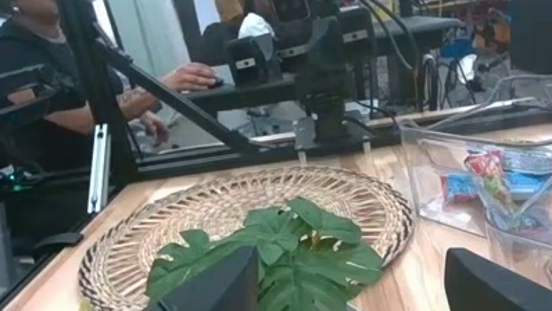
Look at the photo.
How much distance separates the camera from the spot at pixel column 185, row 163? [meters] 0.818m
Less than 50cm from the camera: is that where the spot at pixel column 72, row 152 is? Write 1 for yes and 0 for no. 0
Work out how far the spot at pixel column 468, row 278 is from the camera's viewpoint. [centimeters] 8.9cm
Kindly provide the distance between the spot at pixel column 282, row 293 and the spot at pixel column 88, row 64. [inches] 25.8in
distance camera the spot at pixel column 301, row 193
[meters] 0.611m
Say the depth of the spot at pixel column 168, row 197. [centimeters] 67.4cm
